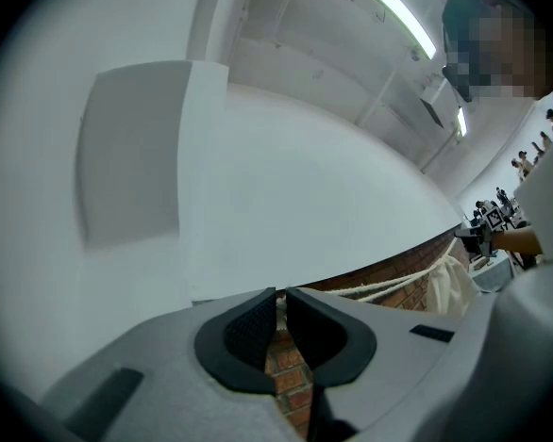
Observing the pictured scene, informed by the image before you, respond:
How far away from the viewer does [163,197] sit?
137 mm

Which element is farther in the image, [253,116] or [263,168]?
[253,116]

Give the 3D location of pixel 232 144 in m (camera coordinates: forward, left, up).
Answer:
(0.389, 0.133, 0.230)

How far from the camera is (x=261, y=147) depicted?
42.8cm

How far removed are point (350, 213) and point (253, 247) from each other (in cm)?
30.1

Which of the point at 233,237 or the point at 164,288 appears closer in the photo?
the point at 164,288

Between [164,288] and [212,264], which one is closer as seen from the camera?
[164,288]

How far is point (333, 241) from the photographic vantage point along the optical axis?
1.010 feet

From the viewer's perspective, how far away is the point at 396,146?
76.92 inches

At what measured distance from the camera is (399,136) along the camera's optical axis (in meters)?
1.769

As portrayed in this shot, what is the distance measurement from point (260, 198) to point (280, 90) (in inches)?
59.74

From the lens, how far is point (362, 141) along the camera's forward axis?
1.024 meters

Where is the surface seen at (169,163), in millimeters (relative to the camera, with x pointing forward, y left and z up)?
(128, 117, 62)

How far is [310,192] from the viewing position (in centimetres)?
37.4

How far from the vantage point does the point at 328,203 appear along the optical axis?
14.80 inches

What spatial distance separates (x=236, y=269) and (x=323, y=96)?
6.149ft

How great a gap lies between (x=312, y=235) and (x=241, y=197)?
0.565ft

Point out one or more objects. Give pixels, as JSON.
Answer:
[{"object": "cords", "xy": [382, 284]}, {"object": "bag", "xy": [453, 284]}]
